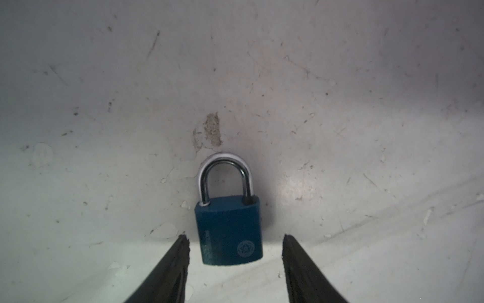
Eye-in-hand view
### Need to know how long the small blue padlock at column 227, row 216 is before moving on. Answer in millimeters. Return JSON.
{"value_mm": 62}

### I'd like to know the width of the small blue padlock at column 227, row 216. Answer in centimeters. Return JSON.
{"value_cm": 3.7}

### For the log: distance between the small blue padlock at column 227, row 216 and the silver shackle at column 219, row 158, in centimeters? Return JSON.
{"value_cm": 3.0}

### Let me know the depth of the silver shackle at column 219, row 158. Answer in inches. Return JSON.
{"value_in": 3.8}

